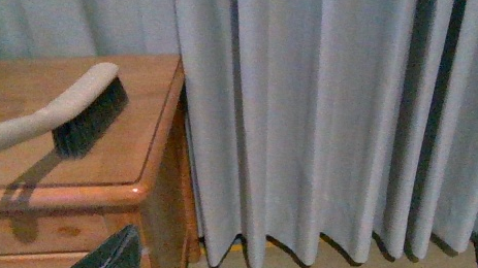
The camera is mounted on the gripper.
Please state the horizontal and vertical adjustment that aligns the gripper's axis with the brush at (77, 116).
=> Left by 23.2 cm and down by 13.5 cm.
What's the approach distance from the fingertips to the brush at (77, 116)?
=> 34.9 cm.
